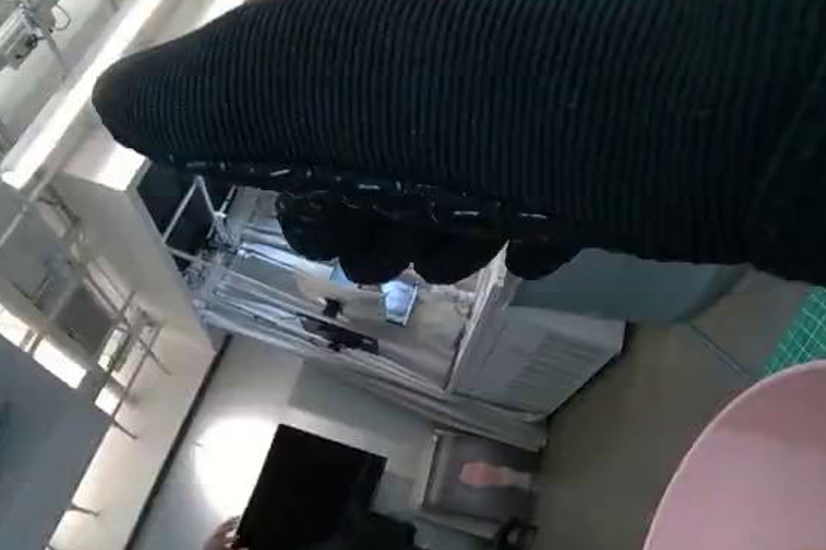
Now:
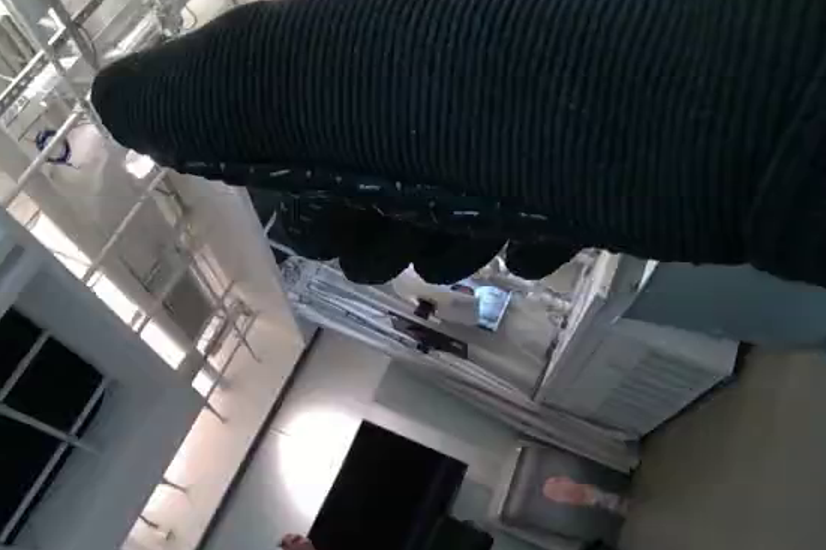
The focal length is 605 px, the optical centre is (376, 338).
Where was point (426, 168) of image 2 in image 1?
on the gripper
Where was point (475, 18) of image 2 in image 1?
on the gripper
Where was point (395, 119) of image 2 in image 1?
on the gripper
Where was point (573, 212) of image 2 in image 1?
on the gripper
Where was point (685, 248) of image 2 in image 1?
on the gripper
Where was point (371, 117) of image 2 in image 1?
on the gripper
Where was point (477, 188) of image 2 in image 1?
on the gripper
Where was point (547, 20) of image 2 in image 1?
on the gripper
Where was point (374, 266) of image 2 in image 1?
on the gripper
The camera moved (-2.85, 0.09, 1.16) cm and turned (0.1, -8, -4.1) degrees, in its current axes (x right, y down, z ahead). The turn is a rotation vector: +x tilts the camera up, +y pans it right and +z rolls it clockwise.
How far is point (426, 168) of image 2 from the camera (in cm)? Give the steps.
Match in image 1: it moves with the camera, so can't triangulate
Depth ≈ 7.2 cm
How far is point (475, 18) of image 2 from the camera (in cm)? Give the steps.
Match in image 1: it moves with the camera, so can't triangulate
Depth ≈ 6.7 cm
